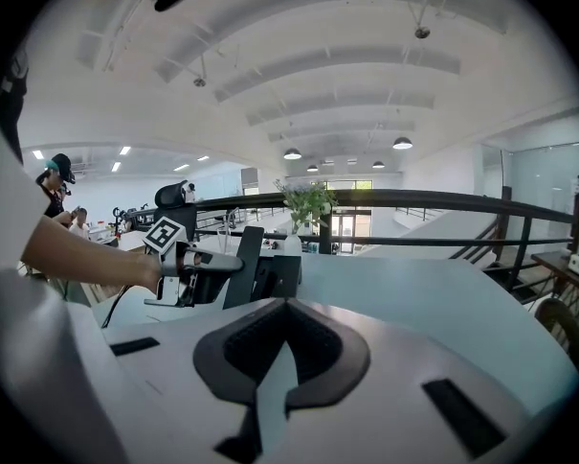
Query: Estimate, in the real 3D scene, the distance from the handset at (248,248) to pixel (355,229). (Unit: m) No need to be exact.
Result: 8.3
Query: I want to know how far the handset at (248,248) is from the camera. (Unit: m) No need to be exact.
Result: 0.3
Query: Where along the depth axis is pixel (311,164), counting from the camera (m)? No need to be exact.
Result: 6.6
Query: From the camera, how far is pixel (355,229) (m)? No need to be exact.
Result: 7.7
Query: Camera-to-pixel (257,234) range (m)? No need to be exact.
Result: 0.3
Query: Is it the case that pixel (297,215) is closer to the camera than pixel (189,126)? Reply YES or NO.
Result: YES.
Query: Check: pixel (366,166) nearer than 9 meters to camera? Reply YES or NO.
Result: YES.
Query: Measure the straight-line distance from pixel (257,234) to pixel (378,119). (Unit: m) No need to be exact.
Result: 5.6
